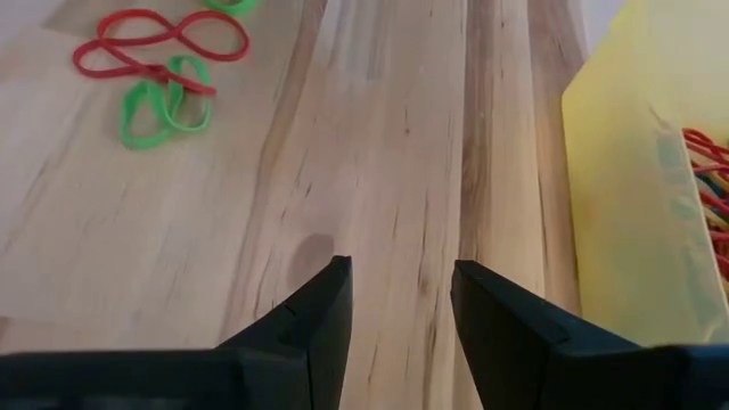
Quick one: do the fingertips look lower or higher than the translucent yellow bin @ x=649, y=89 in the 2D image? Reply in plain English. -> In the 2D image, the fingertips appear lower than the translucent yellow bin @ x=649, y=89.
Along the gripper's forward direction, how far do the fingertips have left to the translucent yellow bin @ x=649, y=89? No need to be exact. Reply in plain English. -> It's 65 millimeters.
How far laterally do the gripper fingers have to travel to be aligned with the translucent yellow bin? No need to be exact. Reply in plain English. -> Just about 106 millimeters to the right.
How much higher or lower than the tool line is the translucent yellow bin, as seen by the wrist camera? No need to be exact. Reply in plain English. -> You need 48 millimeters up.
